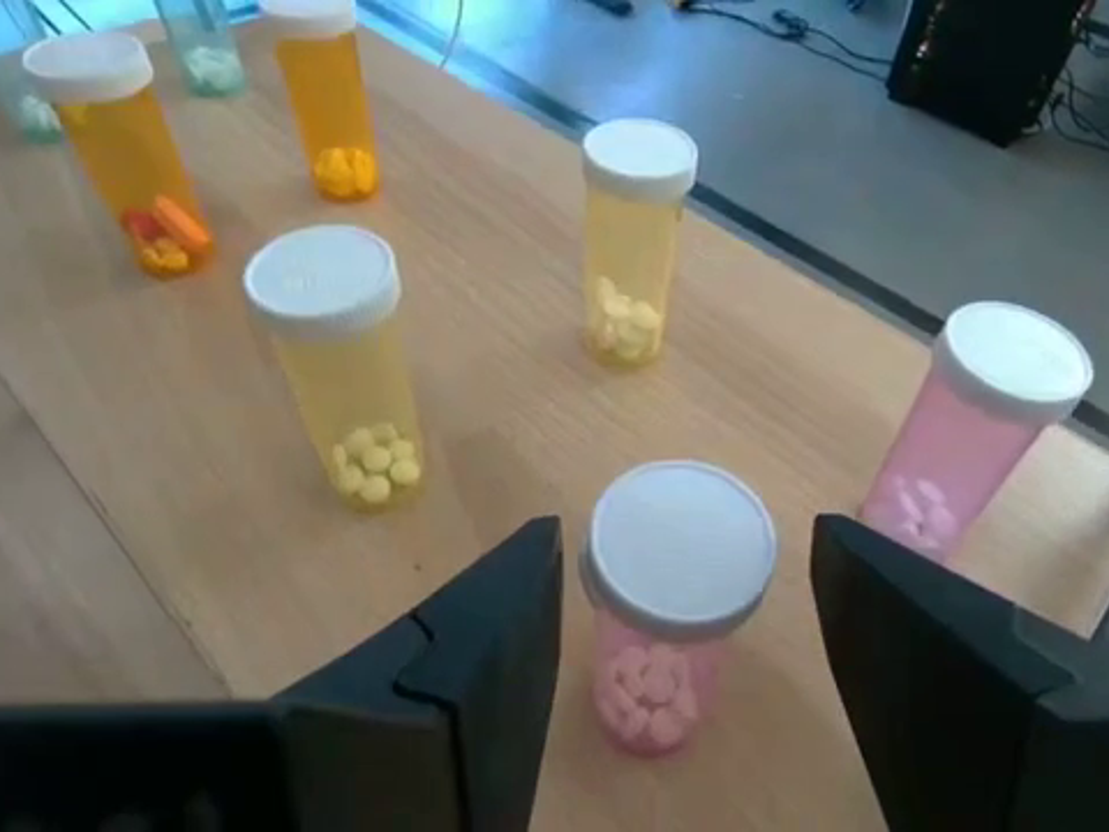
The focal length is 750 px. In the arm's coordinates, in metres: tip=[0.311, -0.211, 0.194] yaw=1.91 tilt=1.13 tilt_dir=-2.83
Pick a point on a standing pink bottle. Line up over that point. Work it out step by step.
Standing pink bottle: pixel (673, 606)
Spot straight below the gripper: (700, 542)
Error right in the picture ~ -0.006 m
Error up in the picture ~ -0.013 m
Picture right, in the arm's axes = (cos(yaw), sin(yaw)) = (cos(1.91), sin(1.91)) = (-0.333, 0.943)
Picture up, in the arm's axes = (-sin(yaw), cos(yaw)) = (-0.943, -0.333)
Move = error right * picture right + error up * picture up = -0.006 * (-0.333, 0.943) + (-0.013) * (-0.943, -0.333) = (0.014, -0.001) m
Target = tip + move = (0.311, -0.211) + (0.014, -0.001) = (0.325, -0.212) m
Length of the move = sqrt(0.014**2 + (-0.001)**2) = 0.014 m
Lined up already (within 0.02 m)? 0.014 < 0.02, so yes
